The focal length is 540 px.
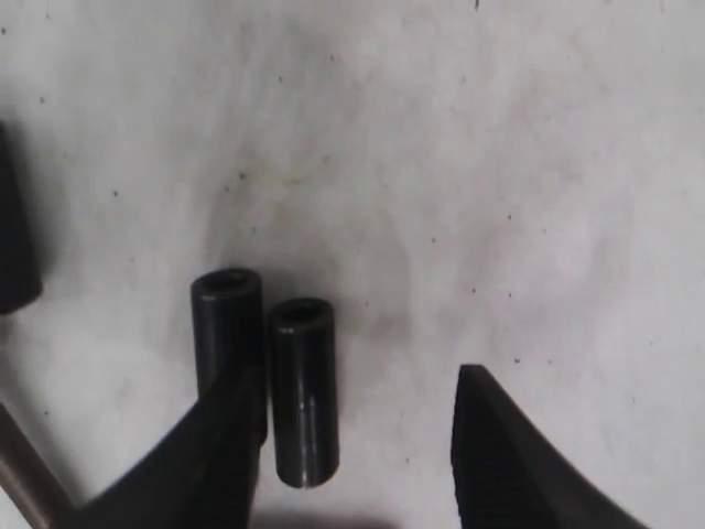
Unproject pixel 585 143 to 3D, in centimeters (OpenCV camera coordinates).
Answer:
(5.9, -2.5, 13.8)

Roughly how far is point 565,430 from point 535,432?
0.255ft

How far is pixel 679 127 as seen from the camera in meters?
0.140

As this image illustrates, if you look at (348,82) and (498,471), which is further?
(348,82)

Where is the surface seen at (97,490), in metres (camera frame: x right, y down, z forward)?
(-0.070, 0.068, 0.150)

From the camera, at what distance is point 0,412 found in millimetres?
124

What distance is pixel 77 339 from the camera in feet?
0.451

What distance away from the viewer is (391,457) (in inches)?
6.23

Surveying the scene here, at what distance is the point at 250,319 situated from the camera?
0.398 ft

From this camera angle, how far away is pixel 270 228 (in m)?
0.134

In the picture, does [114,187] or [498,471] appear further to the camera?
[114,187]

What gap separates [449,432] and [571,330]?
0.148 feet

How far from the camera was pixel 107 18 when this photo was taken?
117mm

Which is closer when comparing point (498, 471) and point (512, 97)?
point (498, 471)

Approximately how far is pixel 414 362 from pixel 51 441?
98 millimetres

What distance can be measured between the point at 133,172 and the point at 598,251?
0.120 m

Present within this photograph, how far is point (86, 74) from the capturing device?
0.120 meters

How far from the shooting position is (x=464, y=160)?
13.5 cm

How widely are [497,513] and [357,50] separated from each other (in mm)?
98

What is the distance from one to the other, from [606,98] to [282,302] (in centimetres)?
9.4

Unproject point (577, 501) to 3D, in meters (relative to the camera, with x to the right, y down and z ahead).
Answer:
(0.031, 0.036, 0.077)
